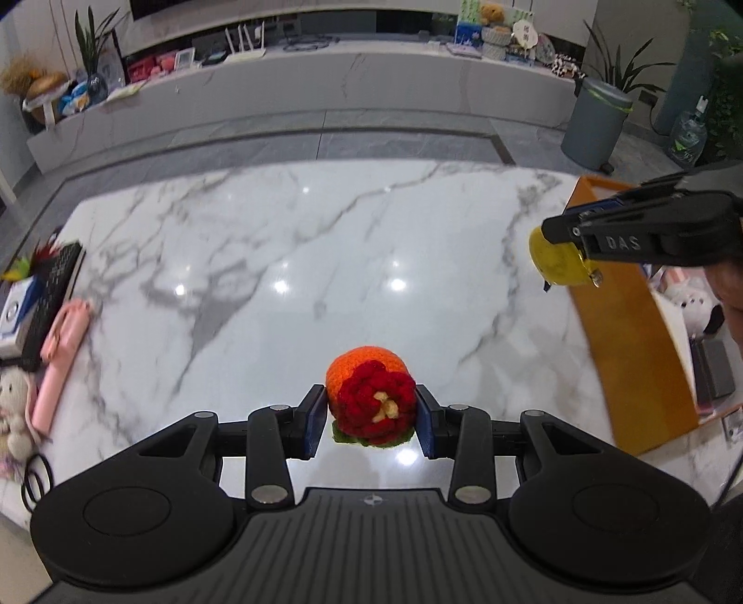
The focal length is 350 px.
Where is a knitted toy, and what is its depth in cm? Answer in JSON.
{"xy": [370, 386], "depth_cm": 11.1}
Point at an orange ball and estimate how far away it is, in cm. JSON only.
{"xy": [342, 368], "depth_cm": 12.0}
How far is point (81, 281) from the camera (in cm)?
41.0
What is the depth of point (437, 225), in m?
0.46
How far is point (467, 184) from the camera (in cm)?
51.9
